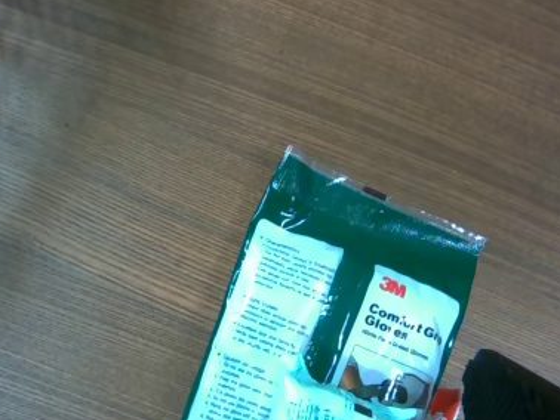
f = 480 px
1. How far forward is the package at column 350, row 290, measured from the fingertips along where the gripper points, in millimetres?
Around 152 millimetres forward.
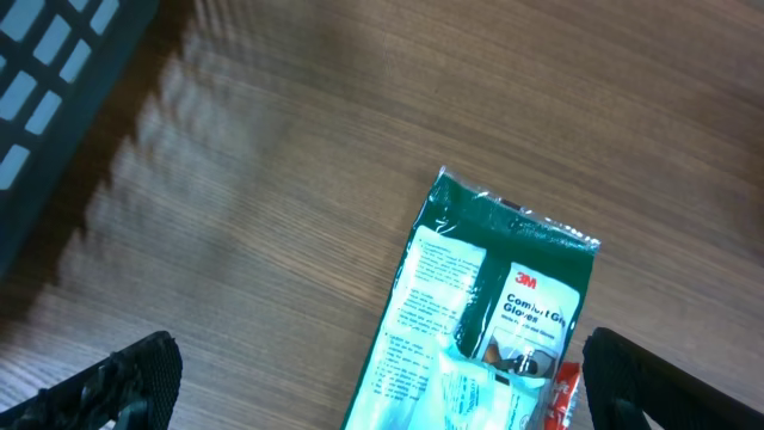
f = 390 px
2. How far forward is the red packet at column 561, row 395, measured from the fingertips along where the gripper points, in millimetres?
Around 104 millimetres forward.
